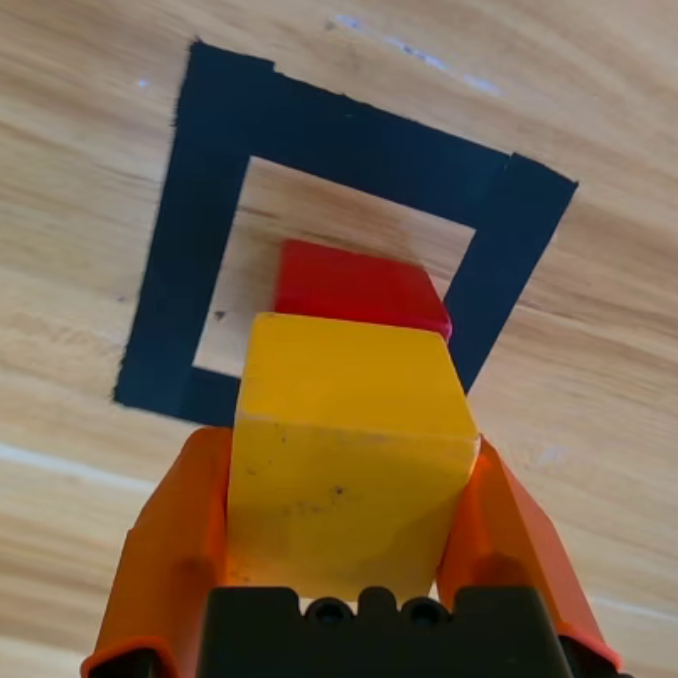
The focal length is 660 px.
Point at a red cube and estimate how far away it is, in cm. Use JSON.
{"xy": [326, 282], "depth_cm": 15.4}
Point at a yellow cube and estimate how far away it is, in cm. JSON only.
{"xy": [356, 434], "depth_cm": 11.7}
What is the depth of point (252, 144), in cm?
16.5
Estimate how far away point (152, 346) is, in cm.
19.3
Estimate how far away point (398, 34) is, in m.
0.153
